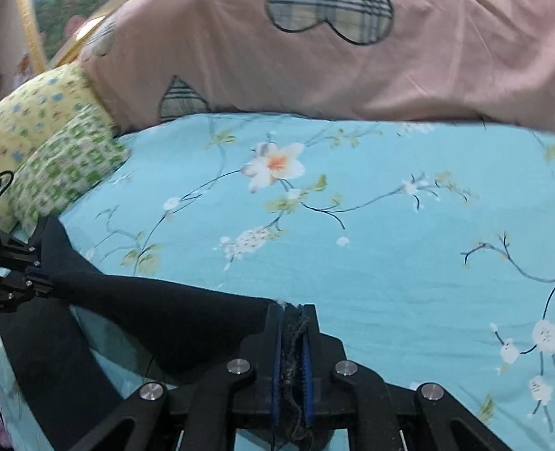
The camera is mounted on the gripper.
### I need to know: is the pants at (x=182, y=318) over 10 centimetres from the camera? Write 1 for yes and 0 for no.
1

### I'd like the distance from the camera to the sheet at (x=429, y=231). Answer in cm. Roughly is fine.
Roughly 25 centimetres.

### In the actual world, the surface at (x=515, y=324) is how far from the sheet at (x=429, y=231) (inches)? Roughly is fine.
About 5 inches.

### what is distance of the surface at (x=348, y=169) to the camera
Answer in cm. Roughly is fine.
The camera is 37 centimetres from the surface at (x=348, y=169).

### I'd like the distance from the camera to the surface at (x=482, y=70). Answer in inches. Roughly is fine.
13 inches or so.

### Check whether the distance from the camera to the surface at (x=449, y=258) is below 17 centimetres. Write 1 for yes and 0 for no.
0

